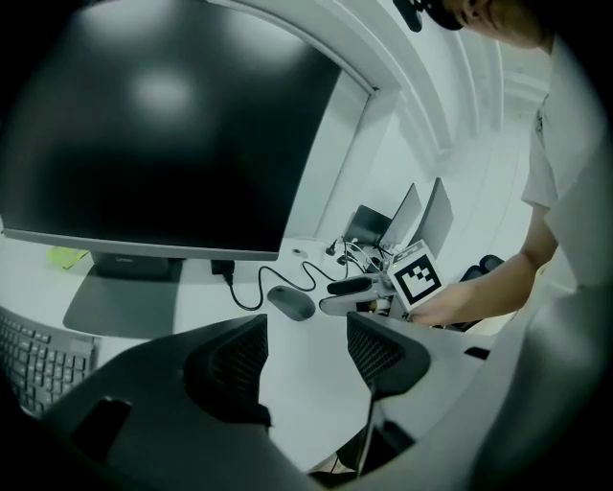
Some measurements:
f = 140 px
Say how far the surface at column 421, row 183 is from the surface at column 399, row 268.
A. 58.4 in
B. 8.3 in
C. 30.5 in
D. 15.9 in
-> A.
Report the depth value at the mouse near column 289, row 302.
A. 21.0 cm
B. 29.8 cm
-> B.
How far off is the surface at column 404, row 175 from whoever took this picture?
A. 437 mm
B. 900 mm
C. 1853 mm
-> B.
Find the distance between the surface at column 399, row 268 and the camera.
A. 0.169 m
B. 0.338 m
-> A.
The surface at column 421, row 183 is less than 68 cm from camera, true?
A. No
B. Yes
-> A.
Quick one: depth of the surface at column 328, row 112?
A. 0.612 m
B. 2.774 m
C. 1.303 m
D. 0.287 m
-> A.
